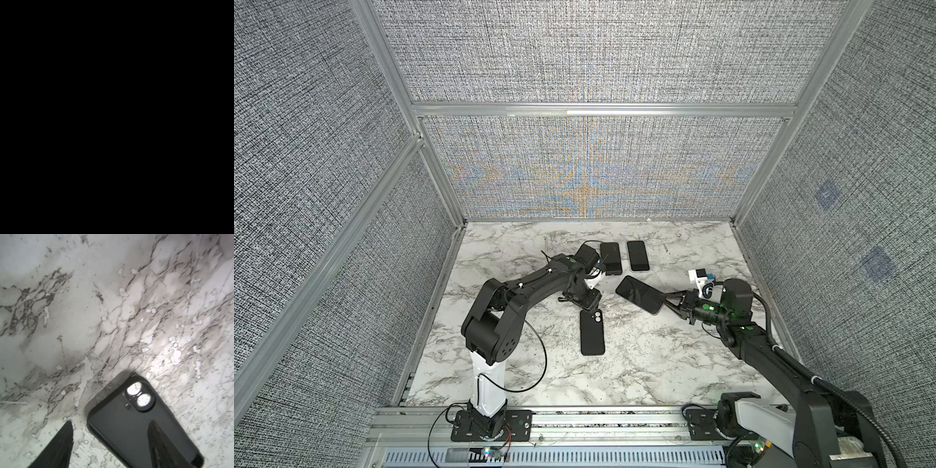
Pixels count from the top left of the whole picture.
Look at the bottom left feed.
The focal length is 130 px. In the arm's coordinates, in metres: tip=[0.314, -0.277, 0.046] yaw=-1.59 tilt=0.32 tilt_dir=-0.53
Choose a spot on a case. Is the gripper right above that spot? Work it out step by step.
Case: at (130, 432)
Spot straight below the gripper: (101, 400)
Gap right in the picture ≈ 0.032 m
Gap up in the picture ≈ -0.040 m
Picture right, in the arm's axes = (cos(yaw), sin(yaw)) = (cos(-1.59), sin(-1.59)) = (-0.019, -1.000)
Picture up, in the arm's axes = (-sin(yaw), cos(yaw)) = (1.000, -0.019)
Move = gap right × picture right + gap up × picture up = 0.032 × (-0.019, -1.000) + (-0.040) × (1.000, -0.019) = (-0.041, -0.031) m
New position = tip + move = (0.314, -0.277) + (-0.041, -0.031) = (0.273, -0.308) m
Distance to move = √((-0.041)² + (-0.031)²) = 0.051 m
Lined up (within 0.02 m)? 0.051 ≥ 0.02, so no
